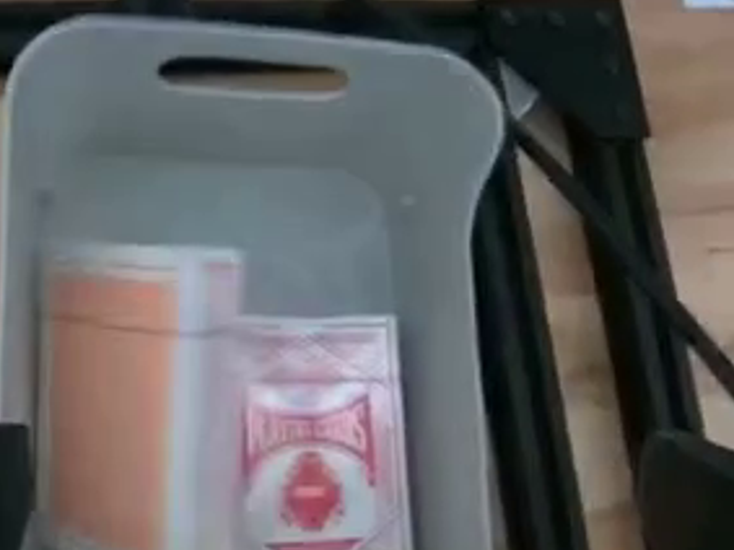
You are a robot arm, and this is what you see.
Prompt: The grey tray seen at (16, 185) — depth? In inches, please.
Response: Approximately 8.3 in.

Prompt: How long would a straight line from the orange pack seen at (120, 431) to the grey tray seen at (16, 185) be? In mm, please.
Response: I'd say 73 mm.

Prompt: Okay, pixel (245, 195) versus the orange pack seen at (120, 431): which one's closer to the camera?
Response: the orange pack seen at (120, 431)

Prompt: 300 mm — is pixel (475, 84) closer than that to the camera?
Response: yes

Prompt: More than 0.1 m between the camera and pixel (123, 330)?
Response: yes

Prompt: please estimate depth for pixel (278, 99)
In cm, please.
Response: Somewhere near 25.8 cm.

